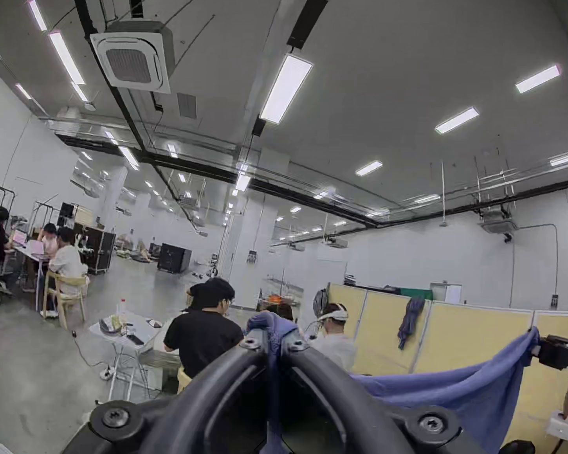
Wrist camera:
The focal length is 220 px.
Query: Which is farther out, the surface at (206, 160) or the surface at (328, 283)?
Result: It would be the surface at (206, 160).
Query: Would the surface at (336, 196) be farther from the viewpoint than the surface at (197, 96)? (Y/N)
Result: Y.
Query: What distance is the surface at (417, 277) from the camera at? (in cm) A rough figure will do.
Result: I'd say 696 centimeters.
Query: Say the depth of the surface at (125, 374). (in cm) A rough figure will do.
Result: Somewhere near 147 centimeters.
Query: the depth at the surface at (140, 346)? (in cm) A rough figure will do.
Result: Close to 114 centimeters.
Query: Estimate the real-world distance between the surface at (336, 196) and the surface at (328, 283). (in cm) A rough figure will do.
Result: I'd say 484 centimeters.
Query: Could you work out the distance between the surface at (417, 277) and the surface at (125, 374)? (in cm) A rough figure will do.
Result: 839 centimeters
